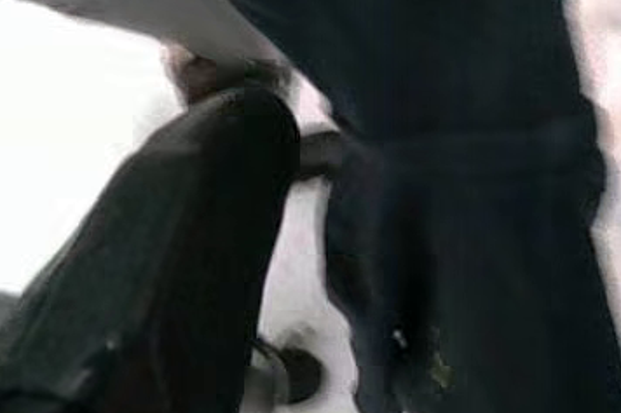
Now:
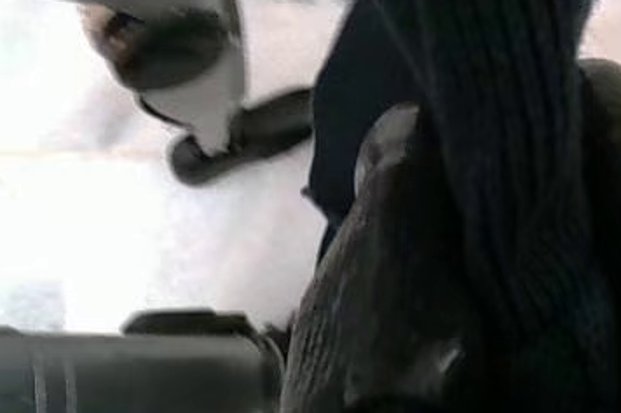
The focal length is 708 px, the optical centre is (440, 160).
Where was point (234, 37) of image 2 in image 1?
[284, 82]
